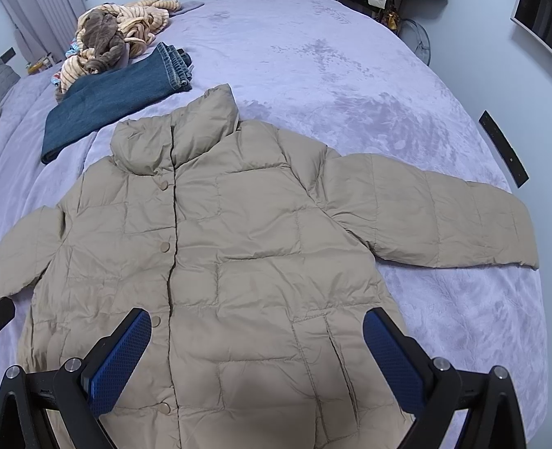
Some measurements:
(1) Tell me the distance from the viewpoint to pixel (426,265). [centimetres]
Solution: Around 29.1 cm
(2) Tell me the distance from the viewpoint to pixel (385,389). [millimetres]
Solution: Around 220 mm
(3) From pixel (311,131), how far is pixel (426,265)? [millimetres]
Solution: Around 279 mm
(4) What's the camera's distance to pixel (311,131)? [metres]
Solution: Around 0.409 m
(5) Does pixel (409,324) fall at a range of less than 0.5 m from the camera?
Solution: Yes
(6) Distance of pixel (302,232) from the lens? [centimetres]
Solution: Around 30.7 cm
